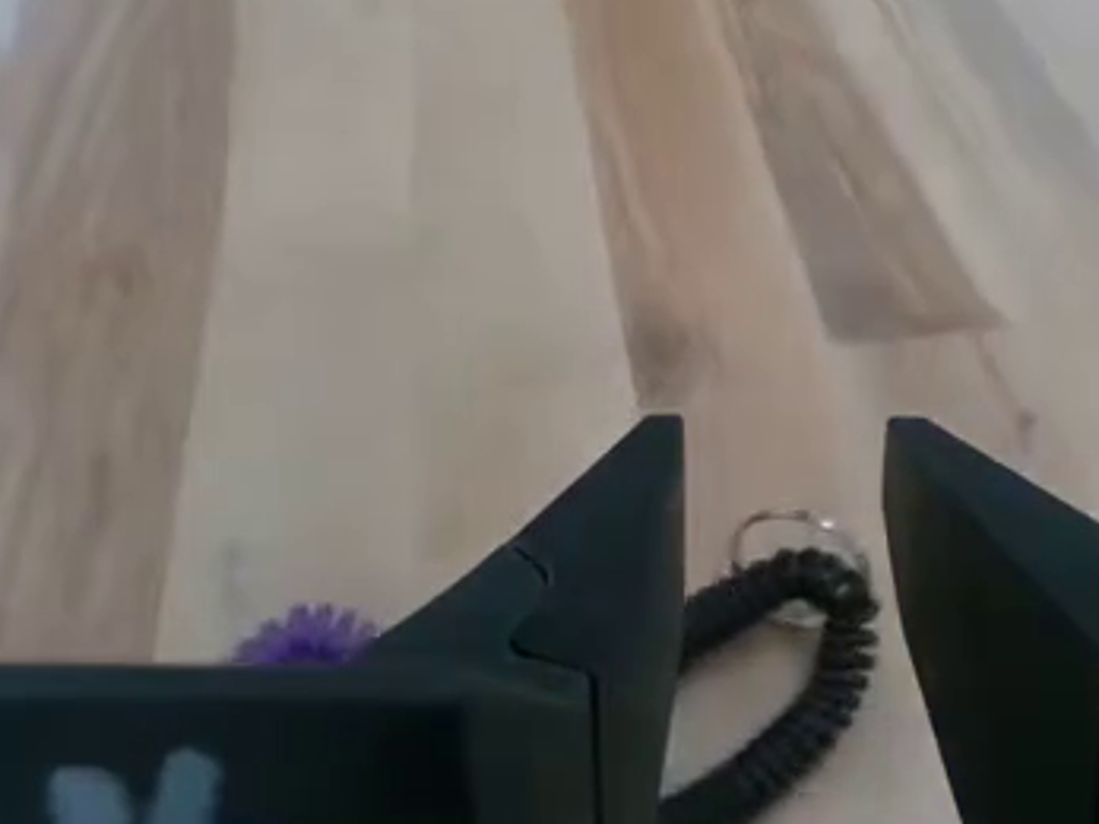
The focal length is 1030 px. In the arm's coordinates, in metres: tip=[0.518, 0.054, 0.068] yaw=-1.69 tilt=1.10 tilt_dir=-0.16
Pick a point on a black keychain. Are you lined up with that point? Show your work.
Black keychain: pixel (764, 638)
Going straight down, the gripper lands at: (717, 718)
Gap right in the image: about 0.008 m
Gap up in the image: about 0.014 m
Image right, in the arm's axes = (cos(yaw), sin(yaw)) = (cos(-1.69), sin(-1.69)) = (-0.119, -0.993)
Image up, in the arm's axes = (-sin(yaw), cos(yaw)) = (0.993, -0.119)
Move = gap right * image right + gap up * image up = 0.008 * (-0.119, -0.993) + 0.014 * (0.993, -0.119) = (0.013, -0.010) m
Target = tip + move = (0.518, 0.054) + (0.013, -0.010) = (0.531, 0.044) m
Distance to move = sqrt(0.013^2 + (-0.010)^2) = 0.016 m
Lined up (within 0.02 m)? 0.016 < 0.02, so yes
